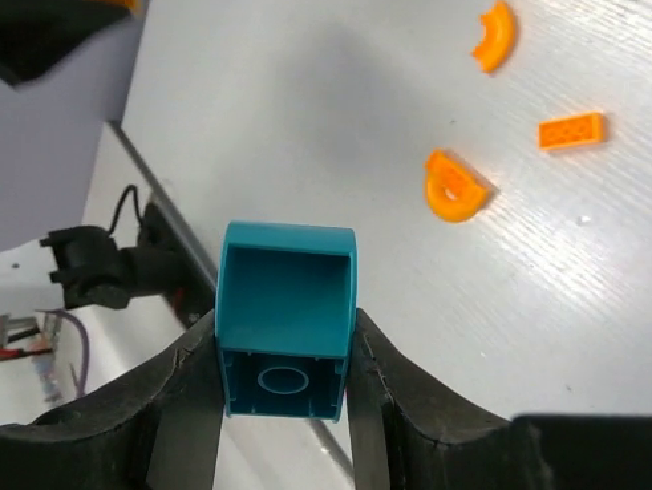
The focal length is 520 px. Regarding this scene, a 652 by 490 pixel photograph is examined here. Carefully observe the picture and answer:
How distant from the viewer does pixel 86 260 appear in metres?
0.542

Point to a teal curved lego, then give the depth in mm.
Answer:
[284, 300], 125 mm

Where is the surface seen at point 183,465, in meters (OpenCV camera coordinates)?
(-0.026, 0.040, 0.093)

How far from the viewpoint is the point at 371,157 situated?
16.31 inches

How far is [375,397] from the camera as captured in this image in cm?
8.5

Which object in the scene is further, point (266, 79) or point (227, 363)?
point (266, 79)

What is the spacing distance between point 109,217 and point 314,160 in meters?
0.465

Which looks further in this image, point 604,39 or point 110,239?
point 110,239

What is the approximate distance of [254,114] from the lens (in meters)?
0.523

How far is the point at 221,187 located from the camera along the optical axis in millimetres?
574

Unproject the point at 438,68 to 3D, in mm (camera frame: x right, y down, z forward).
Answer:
(78, -122, 365)

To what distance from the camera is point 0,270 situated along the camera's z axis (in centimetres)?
50.2

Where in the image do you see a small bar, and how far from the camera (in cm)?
(570,133), 29.5 cm

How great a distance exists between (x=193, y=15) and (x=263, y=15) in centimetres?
14.0

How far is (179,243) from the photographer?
626mm

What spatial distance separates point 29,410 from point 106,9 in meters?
2.611

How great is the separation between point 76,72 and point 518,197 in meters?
0.649

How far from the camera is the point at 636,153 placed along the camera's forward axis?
0.280 m

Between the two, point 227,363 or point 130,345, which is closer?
point 227,363
